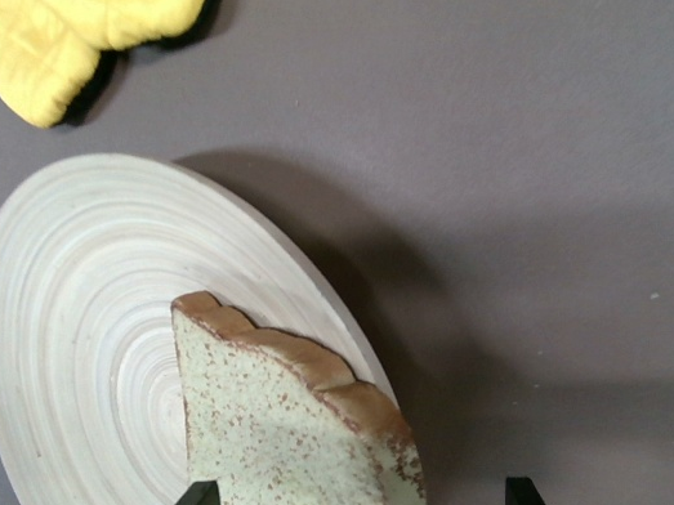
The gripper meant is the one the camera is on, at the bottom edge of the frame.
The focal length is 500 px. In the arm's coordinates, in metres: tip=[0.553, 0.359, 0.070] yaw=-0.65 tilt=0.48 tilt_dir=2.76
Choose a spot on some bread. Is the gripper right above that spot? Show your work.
Bread: pixel (308, 451)
Where the gripper would land: (375, 476)
Offset right in the image ≈ -0.036 m
Offset up in the image ≈ -0.004 m
Image right, in the arm's axes = (cos(yaw), sin(yaw)) = (cos(-0.65), sin(-0.65)) = (0.796, -0.605)
Image up, in the arm's axes = (-sin(yaw), cos(yaw)) = (0.605, 0.796)
Move = offset right · image right + offset up · image up = -0.036 · (0.796, -0.605) + (-0.004) · (0.605, 0.796) = (-0.031, 0.019) m
Goal = tip + move = (0.553, 0.359) + (-0.031, 0.019) = (0.522, 0.378) m
Length of the move = √((-0.031)² + 0.019²) = 0.036 m
Lined up (within 0.02 m)? 0.036 ≥ 0.02, so no
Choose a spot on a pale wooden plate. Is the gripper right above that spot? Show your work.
Pale wooden plate: pixel (102, 236)
Where the gripper would land: (375, 476)
Offset right in the image ≈ -0.170 m
Offset up in the image ≈ 0.075 m
Image right, in the arm's axes = (cos(yaw), sin(yaw)) = (cos(-0.65), sin(-0.65)) = (0.796, -0.605)
Image up, in the arm's axes = (-sin(yaw), cos(yaw)) = (0.605, 0.796)
Move = offset right · image right + offset up · image up = -0.170 · (0.796, -0.605) + 0.075 · (0.605, 0.796) = (-0.090, 0.163) m
Goal = tip + move = (0.553, 0.359) + (-0.090, 0.163) = (0.463, 0.522) m
Length of the move = √((-0.090)² + 0.163²) = 0.186 m
Lined up (within 0.02 m)? 0.186 ≥ 0.02, so no
